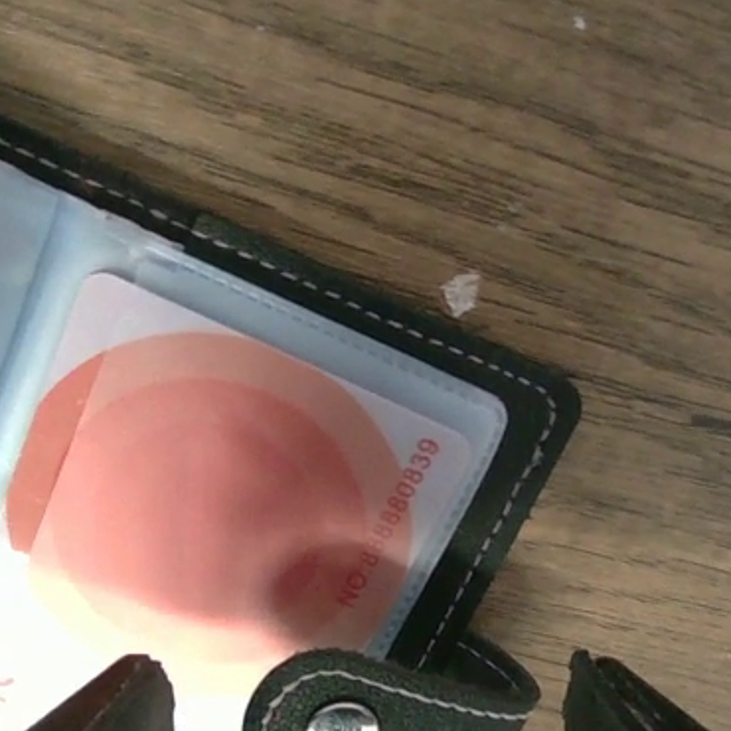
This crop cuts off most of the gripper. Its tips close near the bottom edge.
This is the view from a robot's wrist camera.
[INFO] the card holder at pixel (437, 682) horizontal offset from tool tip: Right: 1 cm.
